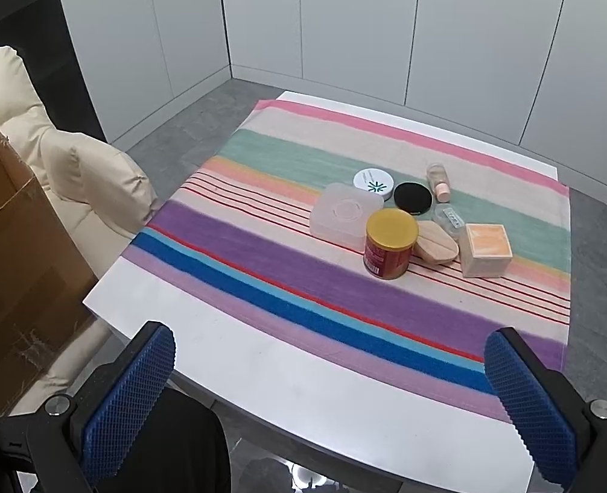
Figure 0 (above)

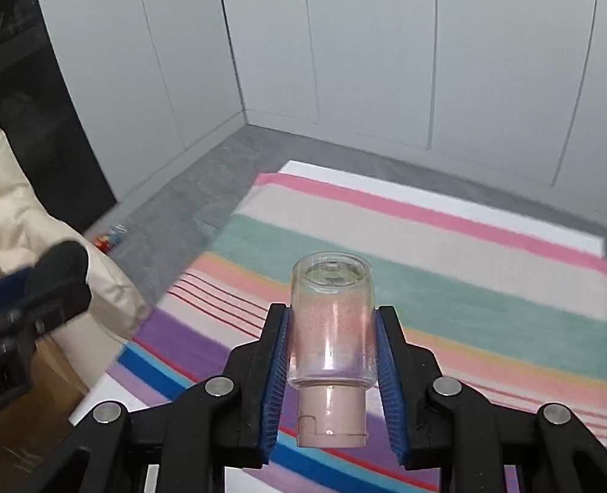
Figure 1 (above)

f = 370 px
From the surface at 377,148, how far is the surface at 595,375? Around 120.6 cm, point to point.
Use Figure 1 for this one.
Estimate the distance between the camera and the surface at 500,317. Around 38.5 cm.
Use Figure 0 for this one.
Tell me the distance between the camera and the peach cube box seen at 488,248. Looks like 38.7 cm.
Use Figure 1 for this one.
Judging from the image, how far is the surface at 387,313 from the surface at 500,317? The distance is about 34.5 cm.
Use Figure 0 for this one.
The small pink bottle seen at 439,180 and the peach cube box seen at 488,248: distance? roughly 14.5 cm
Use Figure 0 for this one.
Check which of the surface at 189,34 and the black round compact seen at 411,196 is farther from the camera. The surface at 189,34 is further away.
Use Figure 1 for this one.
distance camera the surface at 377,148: Approximately 138.6 cm.
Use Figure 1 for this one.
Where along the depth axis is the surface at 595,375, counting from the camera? Somewhere near 30.6 cm.
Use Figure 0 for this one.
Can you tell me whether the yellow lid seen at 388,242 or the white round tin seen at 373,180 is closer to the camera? The yellow lid, by the look of it.
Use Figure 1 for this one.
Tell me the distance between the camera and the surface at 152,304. Somewhere near 105.6 cm.
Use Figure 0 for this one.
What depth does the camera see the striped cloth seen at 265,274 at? About 43.5 cm.
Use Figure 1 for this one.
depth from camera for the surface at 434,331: Depth: 39.1 cm.
